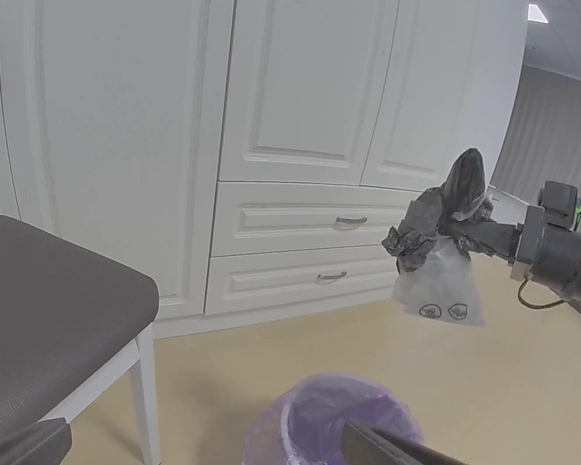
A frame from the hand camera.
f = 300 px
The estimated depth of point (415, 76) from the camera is 76.8 centimetres.
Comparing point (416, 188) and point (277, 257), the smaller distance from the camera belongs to point (277, 257).
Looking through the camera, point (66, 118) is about 40.6 centimetres away.
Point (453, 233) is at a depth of 30.9 centimetres.
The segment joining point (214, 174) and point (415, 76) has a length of 59.5 centimetres.
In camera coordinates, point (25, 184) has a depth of 40.3 centimetres.
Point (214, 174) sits 60.3 centimetres from the camera.
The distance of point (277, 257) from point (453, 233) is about 53.0 centimetres.
